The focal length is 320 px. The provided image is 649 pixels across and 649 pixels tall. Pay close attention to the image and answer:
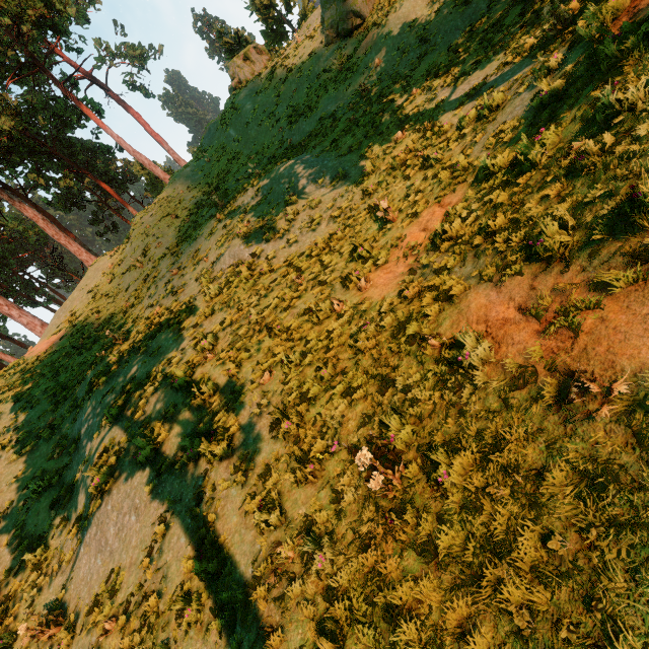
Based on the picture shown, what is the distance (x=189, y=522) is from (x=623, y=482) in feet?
21.3

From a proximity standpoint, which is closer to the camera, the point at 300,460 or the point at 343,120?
the point at 300,460

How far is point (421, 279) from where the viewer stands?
656cm

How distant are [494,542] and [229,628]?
3.91 m

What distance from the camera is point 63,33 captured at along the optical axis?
104 feet

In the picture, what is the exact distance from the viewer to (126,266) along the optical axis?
21812mm

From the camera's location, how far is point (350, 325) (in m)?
7.17

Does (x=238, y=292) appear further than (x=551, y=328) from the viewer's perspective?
Yes

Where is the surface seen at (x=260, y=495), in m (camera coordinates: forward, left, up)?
(5.40, 1.07, -2.84)

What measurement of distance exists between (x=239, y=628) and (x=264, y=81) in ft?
98.9

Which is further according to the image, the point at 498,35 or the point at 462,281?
the point at 498,35

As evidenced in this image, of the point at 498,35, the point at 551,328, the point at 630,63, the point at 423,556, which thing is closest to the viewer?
the point at 423,556

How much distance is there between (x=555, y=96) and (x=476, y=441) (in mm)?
7237

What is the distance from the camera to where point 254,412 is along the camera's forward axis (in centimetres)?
680

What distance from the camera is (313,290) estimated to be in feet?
29.9

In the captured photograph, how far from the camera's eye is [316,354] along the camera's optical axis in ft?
23.4

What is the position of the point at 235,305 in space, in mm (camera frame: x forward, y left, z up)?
(10539, 2882, 609)

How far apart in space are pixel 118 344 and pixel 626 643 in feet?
50.5

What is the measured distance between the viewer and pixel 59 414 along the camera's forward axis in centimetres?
1273

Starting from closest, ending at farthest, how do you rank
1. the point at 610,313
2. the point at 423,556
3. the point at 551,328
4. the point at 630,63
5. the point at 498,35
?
the point at 610,313
the point at 423,556
the point at 551,328
the point at 630,63
the point at 498,35

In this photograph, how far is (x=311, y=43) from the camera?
22328 mm

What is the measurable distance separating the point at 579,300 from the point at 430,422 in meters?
2.21

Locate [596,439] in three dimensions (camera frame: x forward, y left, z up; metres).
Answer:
(2.75, -2.31, -0.98)
